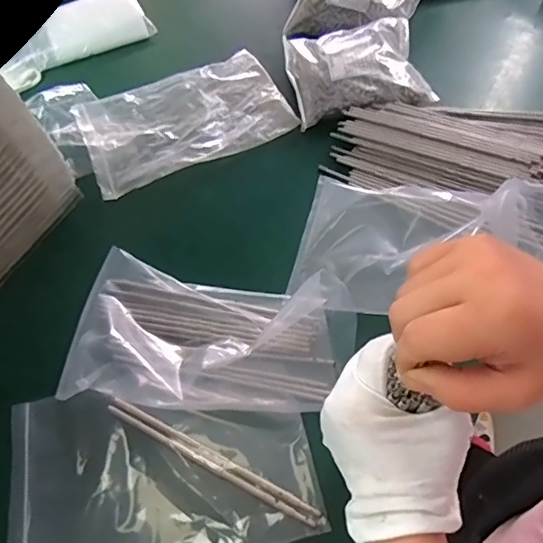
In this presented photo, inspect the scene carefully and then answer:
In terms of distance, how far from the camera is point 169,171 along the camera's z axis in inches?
26.89

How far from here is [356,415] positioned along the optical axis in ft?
0.92

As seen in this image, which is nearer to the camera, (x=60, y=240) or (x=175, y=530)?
(x=175, y=530)

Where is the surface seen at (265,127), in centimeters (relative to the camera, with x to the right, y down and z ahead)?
(-0.9, -20.2, 71.7)

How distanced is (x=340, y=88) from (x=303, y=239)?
0.757ft

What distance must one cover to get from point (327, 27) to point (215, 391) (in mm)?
583

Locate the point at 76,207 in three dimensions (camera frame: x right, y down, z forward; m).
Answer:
(-0.259, -0.085, 0.680)

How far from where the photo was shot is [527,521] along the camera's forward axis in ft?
1.16

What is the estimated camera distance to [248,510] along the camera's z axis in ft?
1.60

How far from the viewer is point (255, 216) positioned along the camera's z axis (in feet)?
2.12

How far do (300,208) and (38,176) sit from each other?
0.32 meters

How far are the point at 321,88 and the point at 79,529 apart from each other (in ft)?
1.99

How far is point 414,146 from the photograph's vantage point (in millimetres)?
662

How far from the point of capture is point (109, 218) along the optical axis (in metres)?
0.66

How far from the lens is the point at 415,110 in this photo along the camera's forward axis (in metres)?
0.68

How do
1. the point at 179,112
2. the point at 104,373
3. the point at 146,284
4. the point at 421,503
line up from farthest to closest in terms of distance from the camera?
the point at 179,112
the point at 146,284
the point at 104,373
the point at 421,503

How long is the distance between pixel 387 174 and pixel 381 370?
428 millimetres

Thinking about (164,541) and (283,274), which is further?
(283,274)

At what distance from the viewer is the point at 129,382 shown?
1.776 ft

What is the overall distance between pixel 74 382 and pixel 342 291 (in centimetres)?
30.0

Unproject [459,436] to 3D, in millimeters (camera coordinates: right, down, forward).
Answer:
(102, 89, 275)

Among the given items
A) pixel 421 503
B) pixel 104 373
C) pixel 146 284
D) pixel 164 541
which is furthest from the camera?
pixel 146 284

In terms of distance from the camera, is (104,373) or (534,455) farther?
(104,373)
